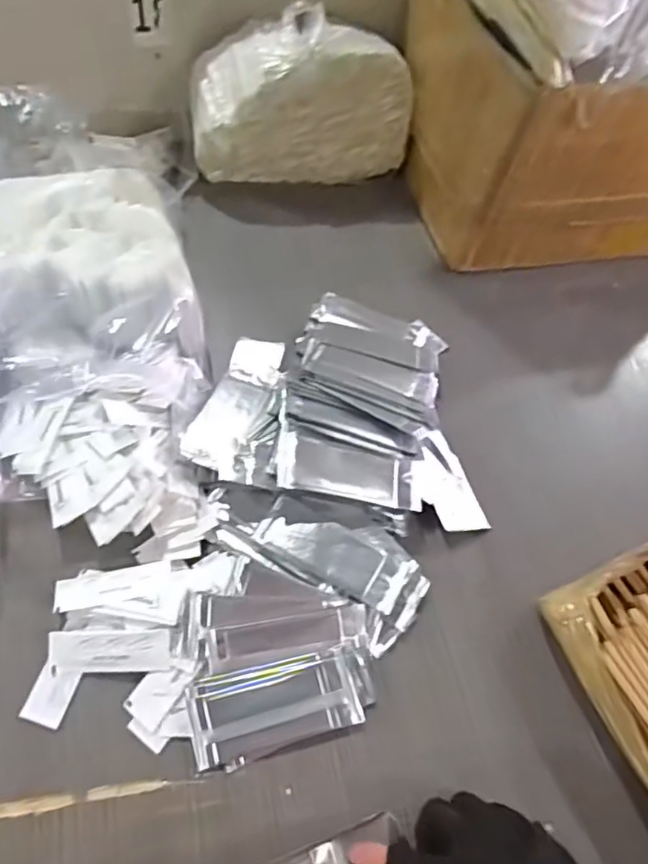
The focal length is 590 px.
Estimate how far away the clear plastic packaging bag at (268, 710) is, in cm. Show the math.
Opposite edges: (191, 731), (371, 685)
Real size ≈ 13.8 cm
Apparent size = sqrt((371 - 191)^2 + (731 - 685)^2) = 186 px
Distance from the camera = focal length * real size / apparent size = 590 * 13.8 / 186 = 43.8 cm
